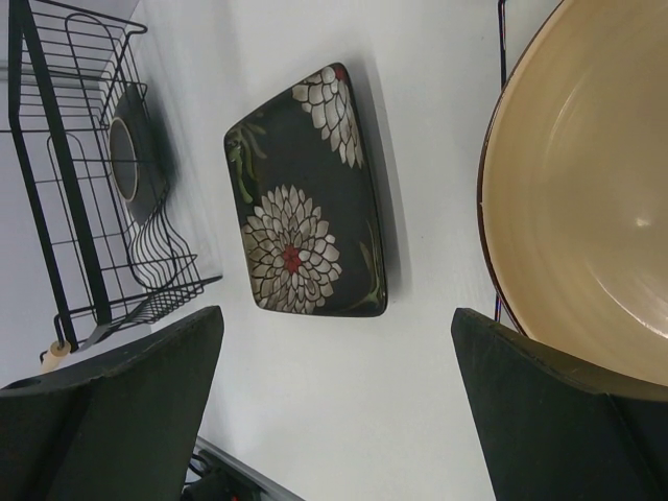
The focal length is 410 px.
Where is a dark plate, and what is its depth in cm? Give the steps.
Pixel: (300, 169)
Endpoints: (284, 91), (327, 315)
Span in pixels = sqrt((327 - 284)^2 + (315 - 91)^2) = 228 px
True span: about 19.5 cm
Depth = focal length * true span / span in pixels = 410 * 19.5 / 228 = 35.1 cm
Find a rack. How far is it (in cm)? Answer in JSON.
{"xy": [121, 271], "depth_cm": 83.7}
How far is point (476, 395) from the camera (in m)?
0.122
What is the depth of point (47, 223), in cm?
76.6
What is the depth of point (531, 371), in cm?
8.9
